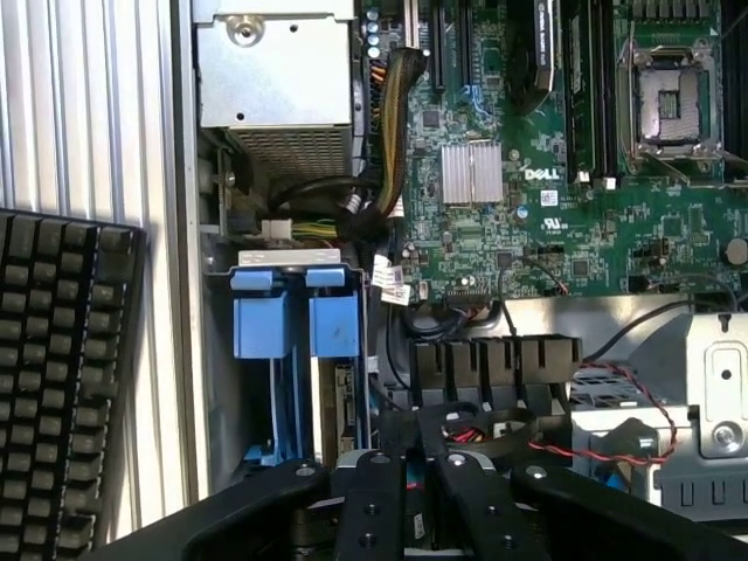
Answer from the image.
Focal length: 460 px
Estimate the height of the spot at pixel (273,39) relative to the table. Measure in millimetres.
Its height is 166 mm.
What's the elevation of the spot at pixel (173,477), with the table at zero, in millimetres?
Its height is 0 mm.
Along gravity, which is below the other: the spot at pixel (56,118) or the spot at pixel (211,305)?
It's the spot at pixel (56,118).
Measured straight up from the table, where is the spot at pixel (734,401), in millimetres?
It's 93 mm up.
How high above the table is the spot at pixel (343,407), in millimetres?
It's 152 mm up.
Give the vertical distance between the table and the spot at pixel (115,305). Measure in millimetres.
It's 34 mm up.
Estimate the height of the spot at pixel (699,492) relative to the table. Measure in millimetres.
It's 95 mm up.
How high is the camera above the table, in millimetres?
It's 360 mm up.
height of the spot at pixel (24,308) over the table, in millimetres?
It's 38 mm up.
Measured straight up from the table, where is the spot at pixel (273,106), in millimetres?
Its height is 166 mm.
